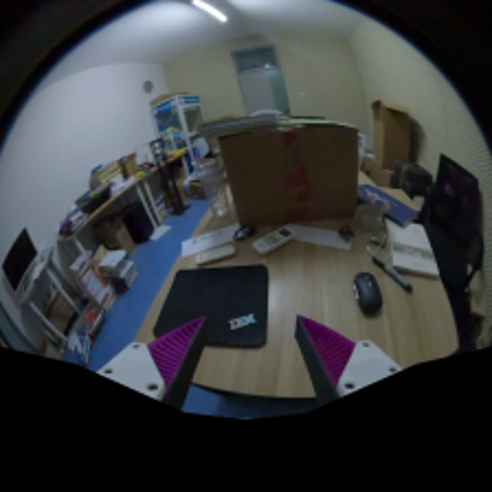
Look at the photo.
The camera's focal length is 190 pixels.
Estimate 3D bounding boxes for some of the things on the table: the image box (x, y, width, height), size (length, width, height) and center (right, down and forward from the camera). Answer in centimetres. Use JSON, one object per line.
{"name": "black computer mouse", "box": [354, 272, 28, 42], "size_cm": [9.2, 5.3, 3.7], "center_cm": [25.6, 10.1, 34.0]}
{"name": "black pen", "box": [371, 257, 42, 35], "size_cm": [14.2, 3.0, 1.6], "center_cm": [36.1, 7.2, 36.3]}

